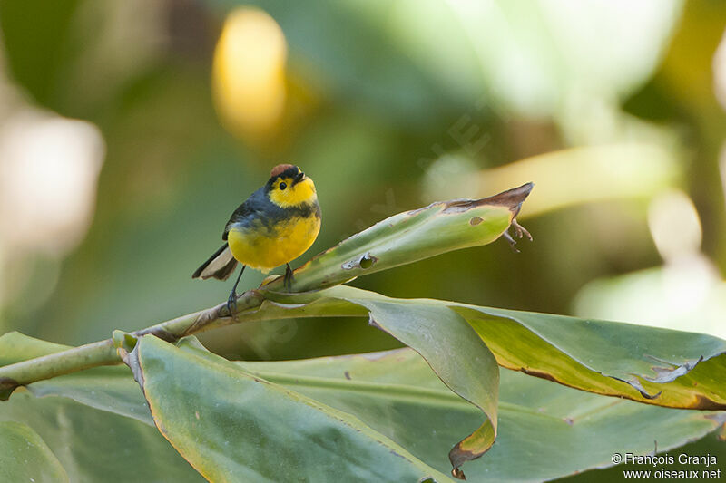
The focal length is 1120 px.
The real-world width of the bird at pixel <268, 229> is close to 4.3cm.
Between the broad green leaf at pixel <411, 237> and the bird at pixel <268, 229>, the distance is 10.2cm.
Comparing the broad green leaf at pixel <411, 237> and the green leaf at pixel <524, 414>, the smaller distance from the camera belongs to the broad green leaf.
